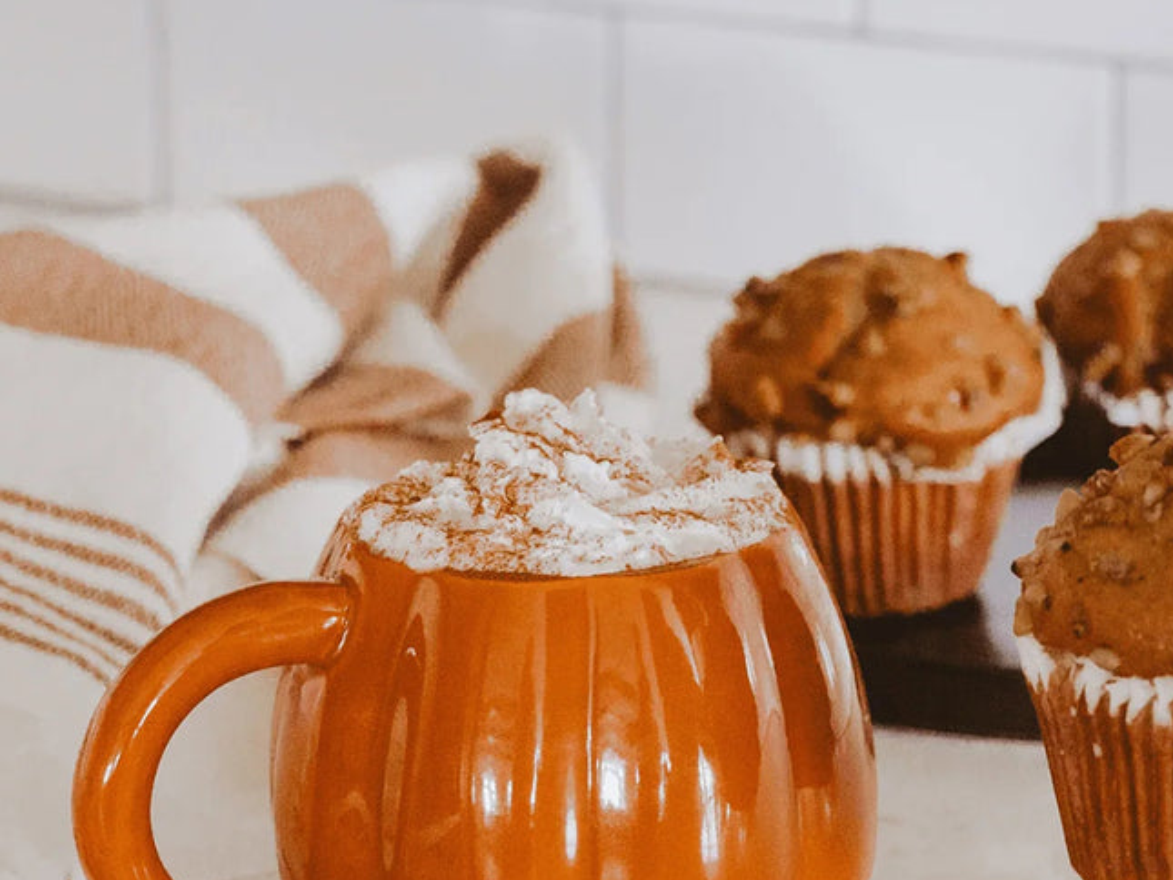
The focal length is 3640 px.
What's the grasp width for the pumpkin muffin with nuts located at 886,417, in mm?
78 millimetres
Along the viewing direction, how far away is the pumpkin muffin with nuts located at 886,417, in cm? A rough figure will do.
77 centimetres
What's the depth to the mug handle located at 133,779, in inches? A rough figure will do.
22 inches
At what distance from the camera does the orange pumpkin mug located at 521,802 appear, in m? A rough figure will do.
0.57 metres
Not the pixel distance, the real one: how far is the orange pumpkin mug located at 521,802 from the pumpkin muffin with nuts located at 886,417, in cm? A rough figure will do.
23 centimetres
